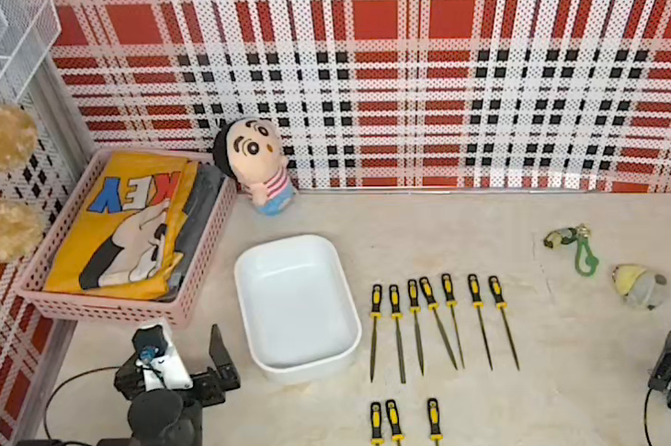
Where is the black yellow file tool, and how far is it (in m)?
(377, 297), 1.081 m
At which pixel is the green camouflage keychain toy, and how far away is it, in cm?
(573, 235), 115.7 cm
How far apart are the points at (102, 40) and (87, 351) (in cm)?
47.9
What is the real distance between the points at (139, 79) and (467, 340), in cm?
67.6
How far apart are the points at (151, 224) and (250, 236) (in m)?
0.17
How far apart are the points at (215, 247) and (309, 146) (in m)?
0.25
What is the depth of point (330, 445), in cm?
93.5
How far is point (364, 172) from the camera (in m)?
1.27
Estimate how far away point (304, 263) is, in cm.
110.6
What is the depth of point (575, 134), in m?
1.21
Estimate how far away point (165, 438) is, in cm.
68.4
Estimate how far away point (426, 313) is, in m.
1.07
